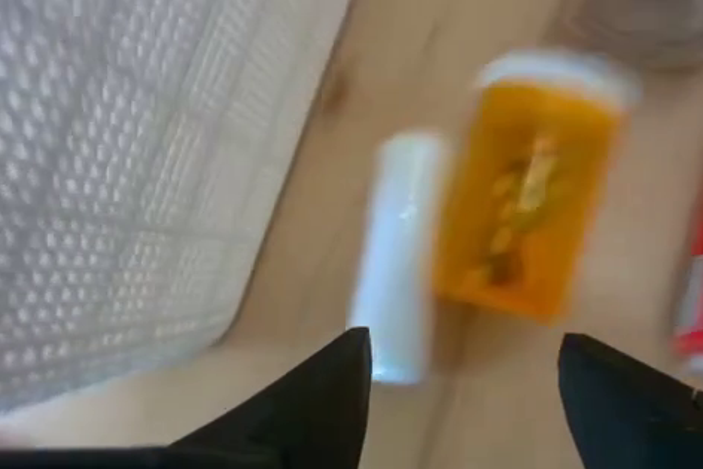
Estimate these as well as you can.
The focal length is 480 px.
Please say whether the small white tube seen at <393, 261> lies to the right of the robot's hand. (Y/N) N.
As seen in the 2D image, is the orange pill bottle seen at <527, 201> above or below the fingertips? Above.
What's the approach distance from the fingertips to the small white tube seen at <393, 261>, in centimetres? Roughly 5.2 centimetres.
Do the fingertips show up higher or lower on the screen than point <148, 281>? Lower.
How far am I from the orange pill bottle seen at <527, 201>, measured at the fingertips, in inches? Roughly 2.8 inches.
